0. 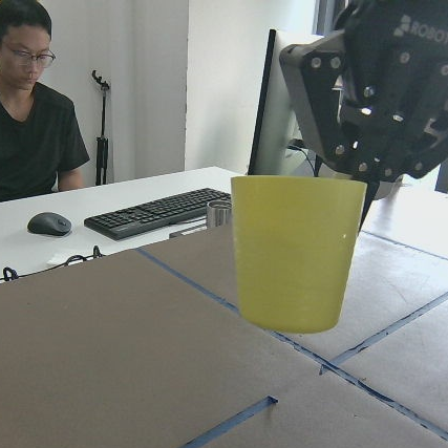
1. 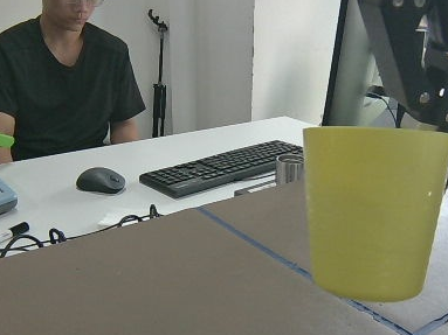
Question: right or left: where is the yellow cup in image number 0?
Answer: Right.

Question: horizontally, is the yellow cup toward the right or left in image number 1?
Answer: Right.

